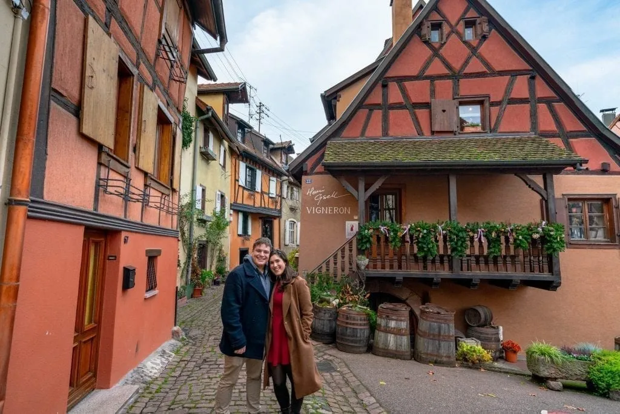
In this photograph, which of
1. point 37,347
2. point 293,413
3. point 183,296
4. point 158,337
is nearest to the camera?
point 37,347

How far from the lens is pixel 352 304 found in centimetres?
737

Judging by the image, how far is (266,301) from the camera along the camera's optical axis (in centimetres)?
341

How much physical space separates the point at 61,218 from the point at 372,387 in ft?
14.4

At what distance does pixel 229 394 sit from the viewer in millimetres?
3361

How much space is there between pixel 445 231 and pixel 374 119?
400 centimetres

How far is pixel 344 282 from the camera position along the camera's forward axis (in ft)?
26.9

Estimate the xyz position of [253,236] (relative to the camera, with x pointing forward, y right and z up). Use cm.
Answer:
(2094, -337, -177)

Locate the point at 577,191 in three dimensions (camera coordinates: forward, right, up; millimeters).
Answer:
(9281, 7063, 400)

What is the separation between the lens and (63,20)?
3.23 meters

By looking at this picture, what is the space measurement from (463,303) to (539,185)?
3637mm

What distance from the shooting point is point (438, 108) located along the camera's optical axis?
9.95m

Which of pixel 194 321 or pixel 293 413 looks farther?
pixel 194 321

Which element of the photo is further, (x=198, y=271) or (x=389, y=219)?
(x=198, y=271)

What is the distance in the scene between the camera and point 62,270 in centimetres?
325

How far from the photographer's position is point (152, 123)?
18.2 ft

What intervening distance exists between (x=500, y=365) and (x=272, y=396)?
194 inches

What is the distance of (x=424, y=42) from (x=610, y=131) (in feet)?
17.8

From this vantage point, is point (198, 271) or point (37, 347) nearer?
point (37, 347)

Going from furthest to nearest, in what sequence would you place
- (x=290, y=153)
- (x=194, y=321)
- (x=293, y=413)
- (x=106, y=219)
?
1. (x=290, y=153)
2. (x=194, y=321)
3. (x=106, y=219)
4. (x=293, y=413)

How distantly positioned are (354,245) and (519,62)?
7.02m

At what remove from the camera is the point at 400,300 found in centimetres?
937

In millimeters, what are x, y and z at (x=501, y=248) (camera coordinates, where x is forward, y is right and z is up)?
(8031, 4381, -955)
